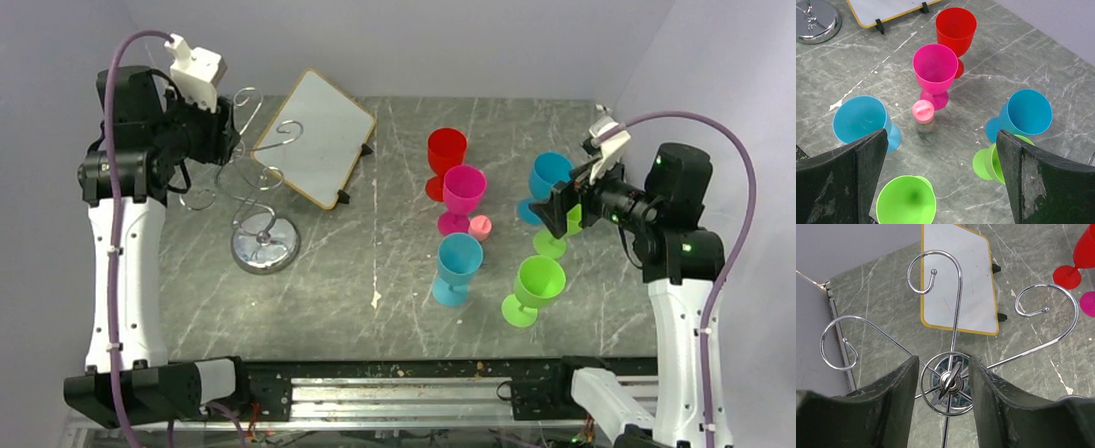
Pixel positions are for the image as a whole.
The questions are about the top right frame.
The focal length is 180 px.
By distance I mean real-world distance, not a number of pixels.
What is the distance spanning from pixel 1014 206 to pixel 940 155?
341 mm

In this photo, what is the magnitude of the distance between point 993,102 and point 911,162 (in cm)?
26.3

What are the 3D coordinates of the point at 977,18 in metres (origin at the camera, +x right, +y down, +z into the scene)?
(0.091, -0.294, 0.585)

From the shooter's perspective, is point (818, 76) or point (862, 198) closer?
point (862, 198)

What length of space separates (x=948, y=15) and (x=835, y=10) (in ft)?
1.271

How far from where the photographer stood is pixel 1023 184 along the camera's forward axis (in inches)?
3.88

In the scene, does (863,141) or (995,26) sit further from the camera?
(995,26)

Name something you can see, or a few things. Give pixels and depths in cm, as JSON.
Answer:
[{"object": "small pink-capped bottle", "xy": [923, 114], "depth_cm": 34.2}]

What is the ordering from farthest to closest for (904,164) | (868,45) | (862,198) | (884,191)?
(868,45) → (904,164) → (884,191) → (862,198)

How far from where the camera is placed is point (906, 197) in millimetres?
341

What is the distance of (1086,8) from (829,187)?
63.1 cm

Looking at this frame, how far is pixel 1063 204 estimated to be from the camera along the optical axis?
0.222ft

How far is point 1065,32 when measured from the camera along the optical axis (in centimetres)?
54.4

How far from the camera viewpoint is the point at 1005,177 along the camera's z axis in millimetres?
129

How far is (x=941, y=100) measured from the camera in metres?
0.485

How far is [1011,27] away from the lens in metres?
0.585

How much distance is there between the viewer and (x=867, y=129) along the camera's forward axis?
0.363 m

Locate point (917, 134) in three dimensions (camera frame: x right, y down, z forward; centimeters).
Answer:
(-7.9, 5.8, 45.6)
